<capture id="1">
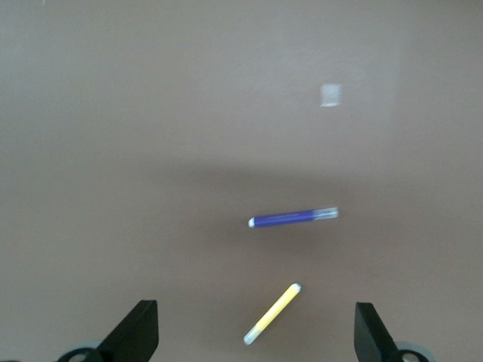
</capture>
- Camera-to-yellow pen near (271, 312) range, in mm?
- The camera sees the yellow pen near (271, 312) at a depth of 533 mm.
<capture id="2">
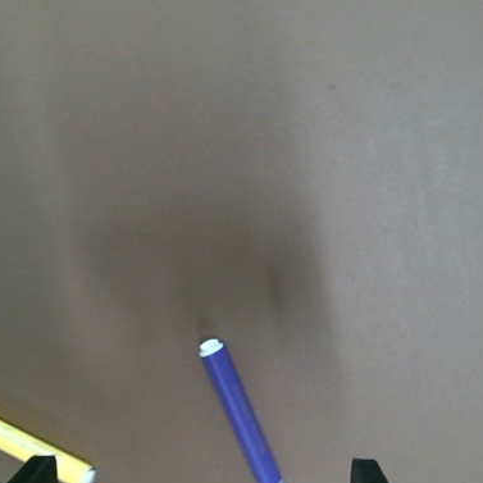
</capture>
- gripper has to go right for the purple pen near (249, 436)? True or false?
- True.
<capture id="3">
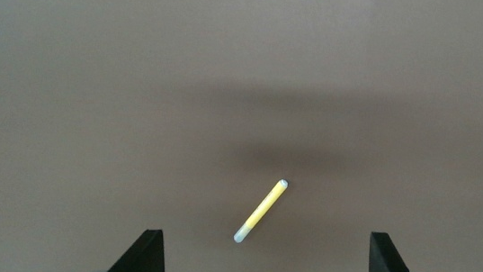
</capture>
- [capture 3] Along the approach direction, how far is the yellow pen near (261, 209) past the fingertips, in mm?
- The fingertips would come level with the yellow pen near (261, 209) after a forward move of 376 mm.
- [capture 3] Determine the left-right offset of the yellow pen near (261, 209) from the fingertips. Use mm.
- The side-to-side move that centers the gripper on the yellow pen near (261, 209) is 35 mm left.
